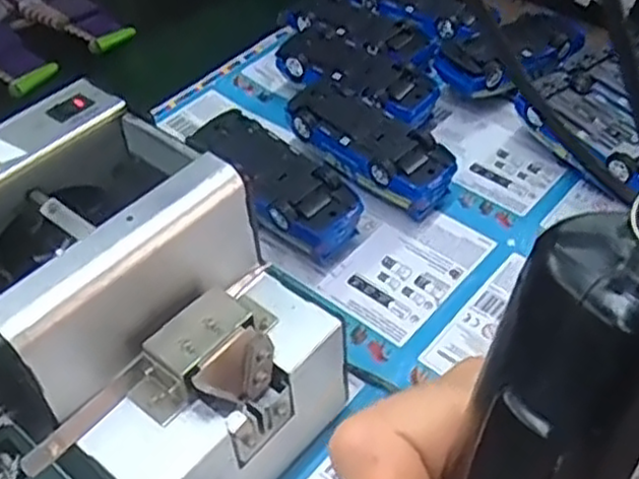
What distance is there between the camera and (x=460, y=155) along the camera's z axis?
567mm

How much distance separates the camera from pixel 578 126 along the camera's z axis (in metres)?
0.52

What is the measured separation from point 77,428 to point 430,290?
0.768 ft

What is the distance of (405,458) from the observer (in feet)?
0.51

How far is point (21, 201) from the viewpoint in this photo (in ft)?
1.17

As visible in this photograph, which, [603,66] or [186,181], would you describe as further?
[603,66]

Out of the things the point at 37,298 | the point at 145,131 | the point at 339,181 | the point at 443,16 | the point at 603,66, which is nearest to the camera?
the point at 37,298

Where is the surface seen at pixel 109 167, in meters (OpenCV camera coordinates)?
(-0.110, -0.038, 0.396)

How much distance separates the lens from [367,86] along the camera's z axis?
1.838ft

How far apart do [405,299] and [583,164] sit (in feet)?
0.56

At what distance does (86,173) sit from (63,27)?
0.34 meters

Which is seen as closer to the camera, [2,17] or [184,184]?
[184,184]

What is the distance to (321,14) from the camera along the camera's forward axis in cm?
65.4

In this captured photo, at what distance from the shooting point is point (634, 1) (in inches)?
25.58

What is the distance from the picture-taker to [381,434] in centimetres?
15.8

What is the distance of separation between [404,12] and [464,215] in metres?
0.22

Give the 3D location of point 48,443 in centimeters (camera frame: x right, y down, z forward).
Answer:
(-11.2, 8.5, 31.4)

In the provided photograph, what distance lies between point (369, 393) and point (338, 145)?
18.0 cm

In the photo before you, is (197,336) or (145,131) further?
(145,131)

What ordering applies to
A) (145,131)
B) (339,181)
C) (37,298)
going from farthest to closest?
(339,181), (145,131), (37,298)

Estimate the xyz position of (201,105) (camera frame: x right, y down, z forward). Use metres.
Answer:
(-0.096, -0.110, 0.615)

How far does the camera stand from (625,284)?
0.381 ft

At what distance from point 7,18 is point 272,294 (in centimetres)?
48.7
